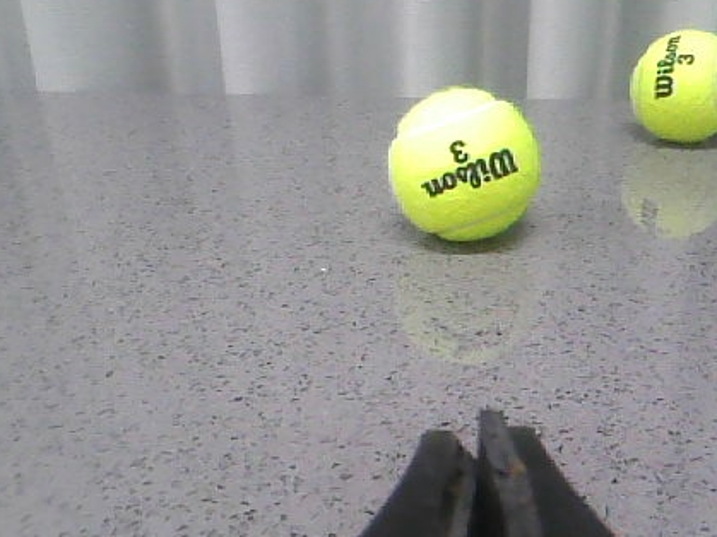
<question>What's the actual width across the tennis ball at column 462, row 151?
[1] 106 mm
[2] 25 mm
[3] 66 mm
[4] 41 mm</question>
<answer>[3] 66 mm</answer>
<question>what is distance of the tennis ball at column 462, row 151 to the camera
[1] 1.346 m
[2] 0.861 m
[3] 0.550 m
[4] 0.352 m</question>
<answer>[4] 0.352 m</answer>
